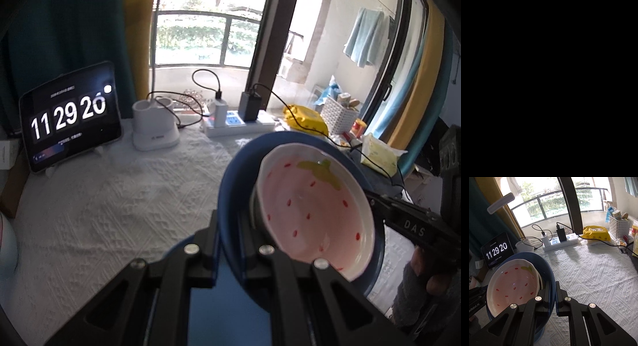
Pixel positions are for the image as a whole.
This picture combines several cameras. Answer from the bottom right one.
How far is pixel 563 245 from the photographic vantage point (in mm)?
385

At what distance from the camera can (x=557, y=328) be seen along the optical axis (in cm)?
15.7

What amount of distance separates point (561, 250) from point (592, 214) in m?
1.704

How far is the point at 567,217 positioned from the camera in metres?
1.642

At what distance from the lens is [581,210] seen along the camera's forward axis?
5.091 feet

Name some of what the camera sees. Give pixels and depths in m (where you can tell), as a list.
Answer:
- white textured cloth (591,274): 0.244 m
- yellow wipes pack (596,235): 0.302 m
- pink dish (513,282): 0.163 m
- white basket (618,229)
- blue bowl (544,265): 0.131 m

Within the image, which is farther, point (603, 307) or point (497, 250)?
point (497, 250)

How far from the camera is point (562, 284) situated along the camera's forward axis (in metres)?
0.256

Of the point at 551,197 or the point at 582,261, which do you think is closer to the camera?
the point at 582,261

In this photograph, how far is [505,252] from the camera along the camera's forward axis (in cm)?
43.1

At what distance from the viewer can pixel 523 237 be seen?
0.482 metres

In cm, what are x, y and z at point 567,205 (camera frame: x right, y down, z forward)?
(9.0, -35.8, 41.3)

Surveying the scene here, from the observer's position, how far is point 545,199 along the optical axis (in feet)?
4.485

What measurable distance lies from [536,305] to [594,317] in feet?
0.185

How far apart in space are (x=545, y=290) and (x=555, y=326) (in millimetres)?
156

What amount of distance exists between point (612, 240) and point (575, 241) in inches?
7.91

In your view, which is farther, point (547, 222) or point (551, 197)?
point (547, 222)

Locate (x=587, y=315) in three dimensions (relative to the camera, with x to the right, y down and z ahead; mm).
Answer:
(34, 54, 61)
